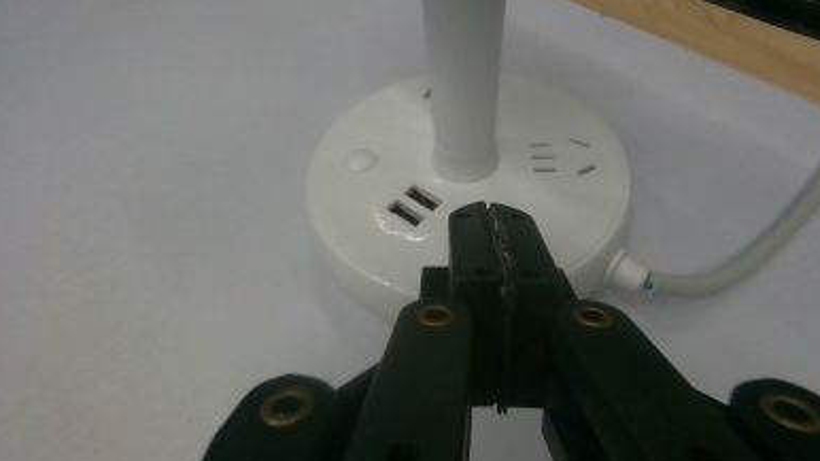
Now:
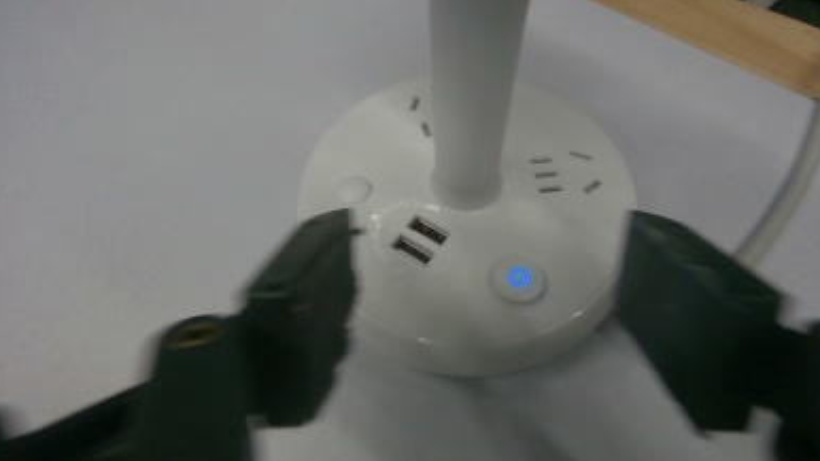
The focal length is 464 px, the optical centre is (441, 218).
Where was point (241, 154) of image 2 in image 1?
[272, 139]
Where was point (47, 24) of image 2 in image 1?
[131, 32]
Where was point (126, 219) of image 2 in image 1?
[166, 187]
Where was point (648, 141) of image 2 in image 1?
[661, 145]
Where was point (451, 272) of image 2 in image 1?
[438, 234]
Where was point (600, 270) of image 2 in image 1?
[584, 243]
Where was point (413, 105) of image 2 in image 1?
[426, 95]
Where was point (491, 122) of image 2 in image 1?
[480, 90]
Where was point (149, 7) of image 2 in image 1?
[215, 20]
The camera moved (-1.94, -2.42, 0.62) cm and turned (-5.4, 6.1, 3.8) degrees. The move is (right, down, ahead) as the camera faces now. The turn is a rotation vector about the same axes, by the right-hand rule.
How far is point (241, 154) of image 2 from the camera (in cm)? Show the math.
In image 1: (272, 139)
Lens distortion: small
Without the rotation = (272, 139) rotated by (5.4, -6.1, -3.8) degrees = (203, 102)
Shift in y = 102 − 154 = -52 px
Pixels from centre = 102 − 218 = -116 px
Depth = (focal length × move down − pixels from centre × move ahead) / shift = (464 × (-2.42) − (-116) × 0.62) / (-52) = (-1122.88 − (-71.92)) / (-52) = -1050.96 / (-52) = 20.2 cm
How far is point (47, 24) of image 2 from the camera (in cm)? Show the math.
In image 1: (131, 32)
Lens distortion: small
Without the rotation = (131, 32) rotated by (5.4, -6.1, -3.8) degrees = (22, -14)
Shift in y = -14 − 24 = -38 px
Pixels from centre = -14 − 218 = -232 px
Depth = (focal length × move down − pixels from centre × move ahead) / shift = (464 × (-2.42) − (-232) × 0.62) / (-38) = (-1122.88 − (-143.84)) / (-38) = -979.04 / (-38) = 25.8 cm
